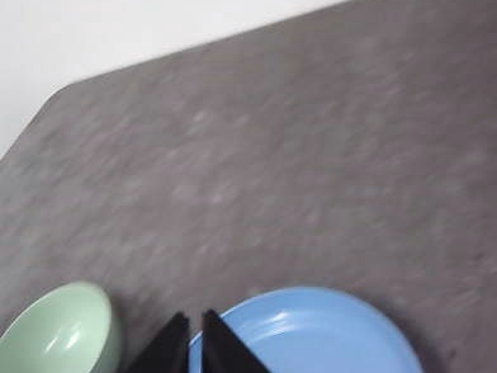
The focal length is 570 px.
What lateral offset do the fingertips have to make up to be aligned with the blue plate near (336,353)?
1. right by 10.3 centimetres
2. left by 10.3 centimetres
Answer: 1
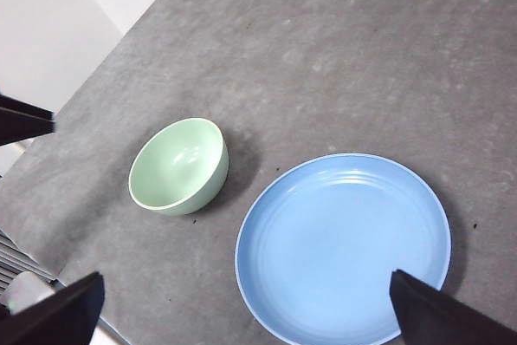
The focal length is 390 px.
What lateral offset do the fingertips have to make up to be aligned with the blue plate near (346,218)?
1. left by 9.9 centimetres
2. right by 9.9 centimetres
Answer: 2
